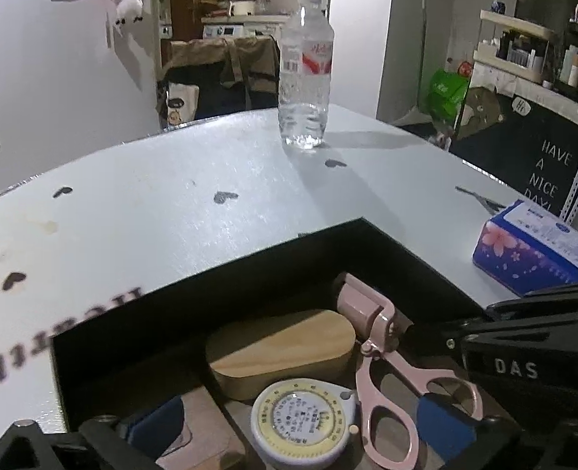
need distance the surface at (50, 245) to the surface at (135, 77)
About 100.8 cm.
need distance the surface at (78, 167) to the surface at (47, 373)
About 36.3 cm.
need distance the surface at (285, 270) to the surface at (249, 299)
About 2.7 cm.
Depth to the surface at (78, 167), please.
About 47.6 cm.
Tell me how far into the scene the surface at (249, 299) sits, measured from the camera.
About 21.3 cm.
